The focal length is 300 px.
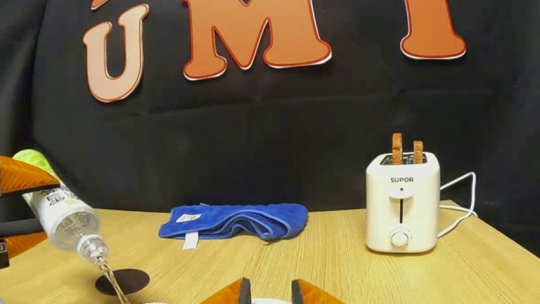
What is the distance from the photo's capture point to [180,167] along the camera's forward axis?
758 mm

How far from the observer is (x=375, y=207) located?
422 millimetres

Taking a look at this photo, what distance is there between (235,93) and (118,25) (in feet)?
1.69

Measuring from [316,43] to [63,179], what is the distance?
3.296ft

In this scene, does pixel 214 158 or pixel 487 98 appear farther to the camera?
pixel 214 158

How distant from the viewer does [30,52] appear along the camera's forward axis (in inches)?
34.72

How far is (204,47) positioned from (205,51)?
1.4cm

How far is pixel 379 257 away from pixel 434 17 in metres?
0.55

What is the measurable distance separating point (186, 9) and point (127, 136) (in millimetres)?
451

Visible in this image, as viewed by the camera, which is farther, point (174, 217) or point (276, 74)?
point (174, 217)

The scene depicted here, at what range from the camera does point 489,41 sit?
44.1 cm

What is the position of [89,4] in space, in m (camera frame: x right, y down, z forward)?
(-0.700, -0.655, 0.827)

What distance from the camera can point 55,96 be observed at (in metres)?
0.87

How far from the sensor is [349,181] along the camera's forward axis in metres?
0.65

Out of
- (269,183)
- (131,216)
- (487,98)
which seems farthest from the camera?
(131,216)

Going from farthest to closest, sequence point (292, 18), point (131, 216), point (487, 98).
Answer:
point (131, 216)
point (292, 18)
point (487, 98)

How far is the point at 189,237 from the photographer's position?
1.942 ft

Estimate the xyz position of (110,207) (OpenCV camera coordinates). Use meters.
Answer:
(-0.527, 0.206, 0.841)

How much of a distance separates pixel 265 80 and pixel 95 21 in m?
0.73

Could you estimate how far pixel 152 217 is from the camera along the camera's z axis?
76.7 cm

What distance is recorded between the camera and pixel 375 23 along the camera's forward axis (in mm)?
538

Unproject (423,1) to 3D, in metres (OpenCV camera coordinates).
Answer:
(0.330, -0.368, 0.482)
